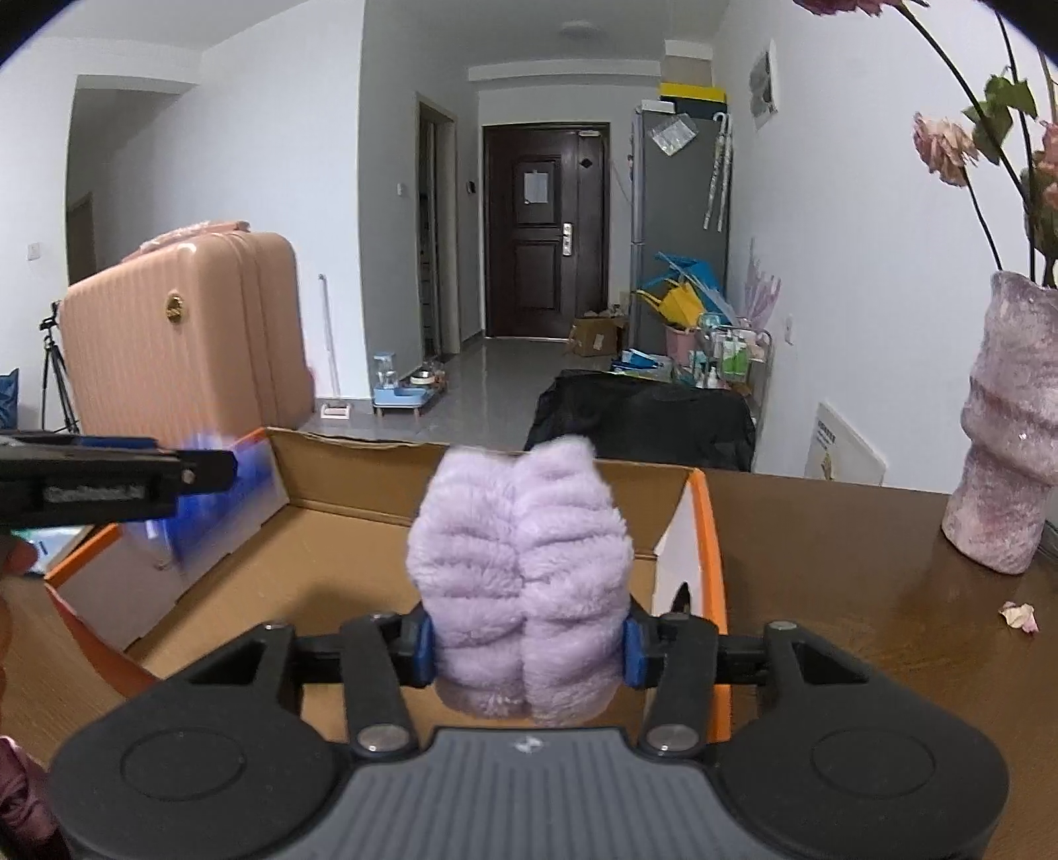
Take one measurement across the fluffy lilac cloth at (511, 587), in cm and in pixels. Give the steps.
Real size ≈ 4.8 cm
Endpoints: (422, 597), (629, 574)
Size in pixels = sqrt((629 - 422)^2 + (597 - 574)^2) = 208 px
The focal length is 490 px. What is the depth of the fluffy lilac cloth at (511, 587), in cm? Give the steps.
Depth = focal length * real size / size in pixels = 490 * 4.8 / 208 = 11.3 cm
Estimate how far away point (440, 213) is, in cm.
343.6
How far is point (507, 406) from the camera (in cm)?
298.5
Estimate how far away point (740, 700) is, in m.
0.202
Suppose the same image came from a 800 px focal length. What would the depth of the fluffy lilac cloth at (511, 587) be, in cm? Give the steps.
Depth = focal length * real size / size in pixels = 800 * 4.8 / 208 = 18.5 cm
